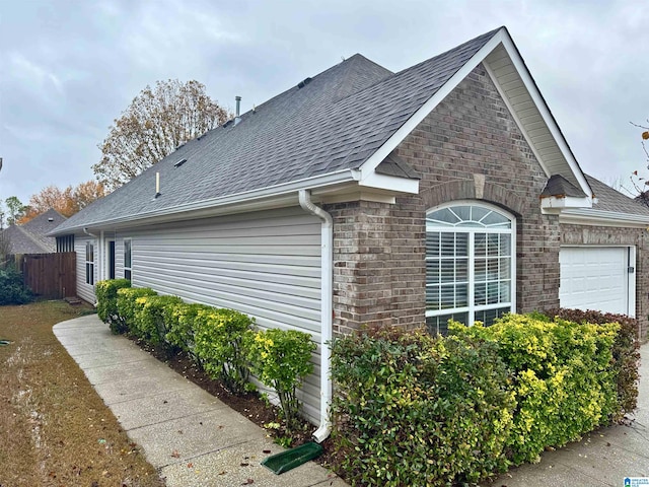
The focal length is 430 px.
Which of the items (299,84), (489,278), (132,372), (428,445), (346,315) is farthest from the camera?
(299,84)

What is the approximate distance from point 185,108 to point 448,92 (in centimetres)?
2793

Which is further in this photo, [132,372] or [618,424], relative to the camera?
[132,372]

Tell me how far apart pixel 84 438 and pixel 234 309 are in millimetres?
2685

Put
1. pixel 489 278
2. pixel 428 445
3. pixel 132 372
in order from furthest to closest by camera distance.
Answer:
1. pixel 132 372
2. pixel 489 278
3. pixel 428 445

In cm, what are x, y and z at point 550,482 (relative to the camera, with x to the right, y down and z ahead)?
(209, 221, 396)

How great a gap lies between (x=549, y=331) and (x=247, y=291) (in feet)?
13.4

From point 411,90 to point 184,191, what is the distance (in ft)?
18.7

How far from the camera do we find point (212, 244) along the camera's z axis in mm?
7570

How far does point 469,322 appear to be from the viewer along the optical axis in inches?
229

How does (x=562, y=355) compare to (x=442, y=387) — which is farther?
(x=562, y=355)

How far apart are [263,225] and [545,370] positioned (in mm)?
3884

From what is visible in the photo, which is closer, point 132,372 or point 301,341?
point 301,341

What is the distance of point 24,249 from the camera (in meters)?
32.8

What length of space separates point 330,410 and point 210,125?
94.3 feet

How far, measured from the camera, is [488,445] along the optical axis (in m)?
3.81

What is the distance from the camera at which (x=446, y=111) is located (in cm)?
552

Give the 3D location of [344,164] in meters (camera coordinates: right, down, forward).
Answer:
(0.20, -0.81, 4.38)

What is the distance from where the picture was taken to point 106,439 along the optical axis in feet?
15.7

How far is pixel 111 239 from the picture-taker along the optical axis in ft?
46.4

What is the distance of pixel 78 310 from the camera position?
14.9 metres

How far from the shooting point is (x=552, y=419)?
441 cm

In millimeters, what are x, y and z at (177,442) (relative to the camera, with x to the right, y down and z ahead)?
(-1633, 2220, 4762)
